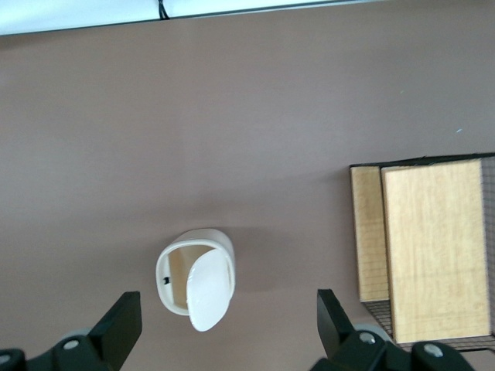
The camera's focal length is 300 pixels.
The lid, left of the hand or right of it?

left

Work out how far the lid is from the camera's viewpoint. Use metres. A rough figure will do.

0.49 m

